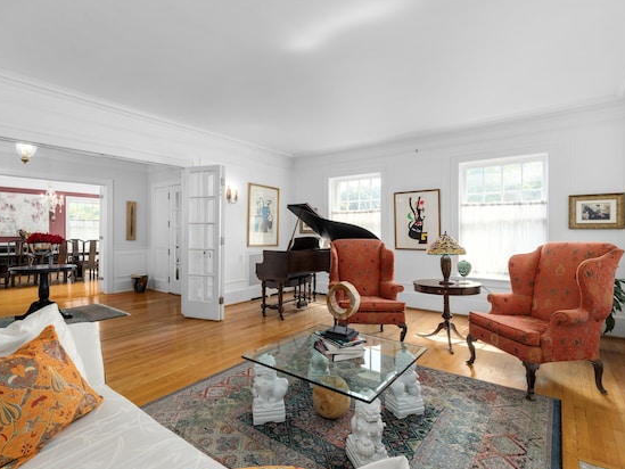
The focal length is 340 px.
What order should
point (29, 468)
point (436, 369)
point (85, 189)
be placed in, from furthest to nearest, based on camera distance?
1. point (85, 189)
2. point (436, 369)
3. point (29, 468)

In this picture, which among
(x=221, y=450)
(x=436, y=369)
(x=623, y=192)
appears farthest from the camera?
(x=623, y=192)

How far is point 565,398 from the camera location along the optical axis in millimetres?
2606

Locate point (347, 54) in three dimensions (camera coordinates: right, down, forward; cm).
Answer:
(30, -155, 296)

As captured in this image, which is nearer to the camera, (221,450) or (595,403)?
(221,450)

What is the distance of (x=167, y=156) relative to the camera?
184 inches

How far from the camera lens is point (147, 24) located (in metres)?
2.49

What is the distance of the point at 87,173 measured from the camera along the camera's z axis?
634 cm

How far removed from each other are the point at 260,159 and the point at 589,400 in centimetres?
535

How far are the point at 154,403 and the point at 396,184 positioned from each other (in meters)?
4.62

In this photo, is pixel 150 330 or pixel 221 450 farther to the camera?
pixel 150 330

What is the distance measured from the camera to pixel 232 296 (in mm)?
5809

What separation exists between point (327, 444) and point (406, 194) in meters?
4.29

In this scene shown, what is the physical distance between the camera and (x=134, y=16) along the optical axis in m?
2.40

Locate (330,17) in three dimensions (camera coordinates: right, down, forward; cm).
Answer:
(12, -154, 246)

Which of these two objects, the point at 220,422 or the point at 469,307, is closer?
the point at 220,422

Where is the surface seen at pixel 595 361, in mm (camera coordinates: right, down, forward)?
(2152, 968, 2718)

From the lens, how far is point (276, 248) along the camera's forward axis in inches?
262

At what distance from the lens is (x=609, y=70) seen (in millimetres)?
3408

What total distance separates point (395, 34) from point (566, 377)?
3141 mm

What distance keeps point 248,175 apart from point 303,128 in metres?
1.53

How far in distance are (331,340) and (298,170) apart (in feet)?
16.4

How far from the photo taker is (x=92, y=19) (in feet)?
7.92
